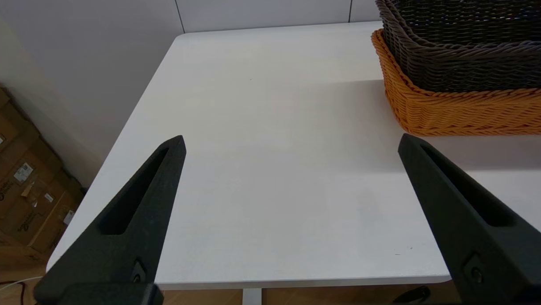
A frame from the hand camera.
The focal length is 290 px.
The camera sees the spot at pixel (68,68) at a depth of 76.9 cm.
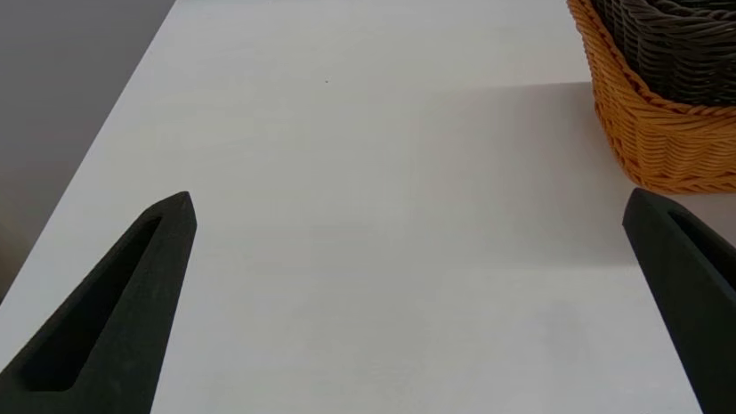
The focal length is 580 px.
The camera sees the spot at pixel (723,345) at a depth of 8.8 cm.
